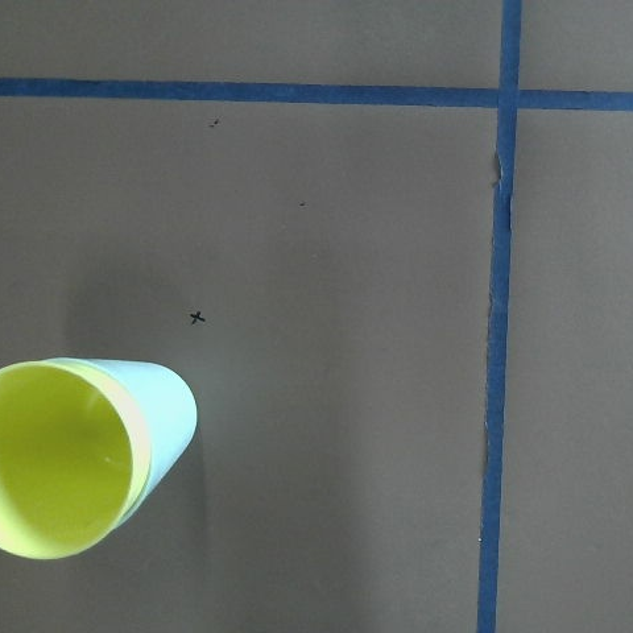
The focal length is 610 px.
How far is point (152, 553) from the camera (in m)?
0.340
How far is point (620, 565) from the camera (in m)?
0.335
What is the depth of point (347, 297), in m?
0.334
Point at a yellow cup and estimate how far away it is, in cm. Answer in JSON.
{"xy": [50, 462], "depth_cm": 29.3}
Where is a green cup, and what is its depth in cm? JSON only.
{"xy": [165, 409], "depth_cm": 28.8}
